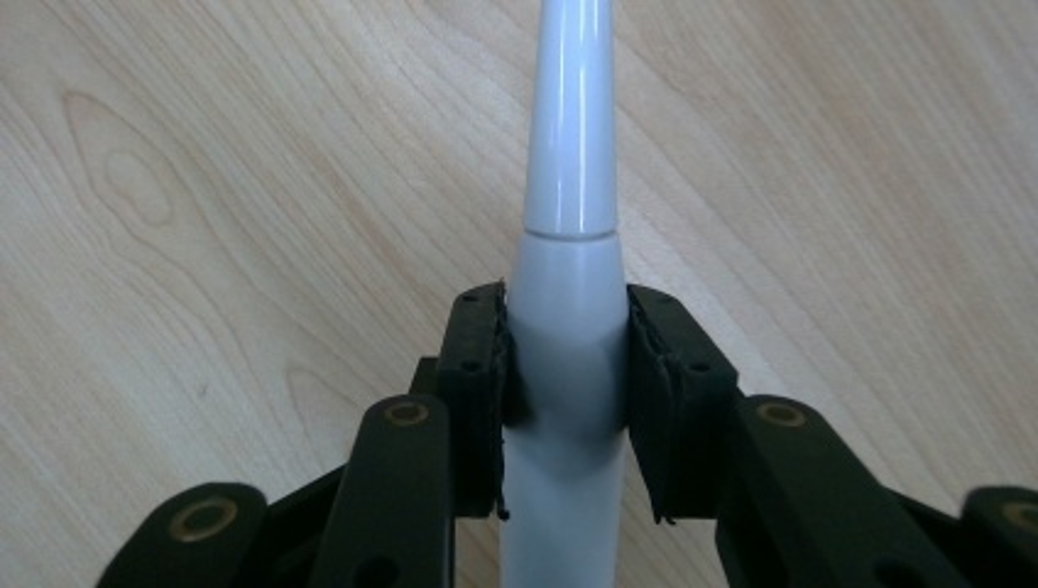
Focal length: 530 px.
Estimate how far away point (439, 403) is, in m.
0.073
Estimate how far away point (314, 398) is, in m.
0.150
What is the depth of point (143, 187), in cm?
14.6
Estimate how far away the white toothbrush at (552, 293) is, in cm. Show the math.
Physical size: about 1.9 cm
Edges: (507, 292), (625, 295)
Size in the image = sqrt((625 - 507)^2 + (295 - 292)^2) = 118 px
Depth = focal length * physical size / size in the image = 530 * 1.9 / 118 = 8.5 cm
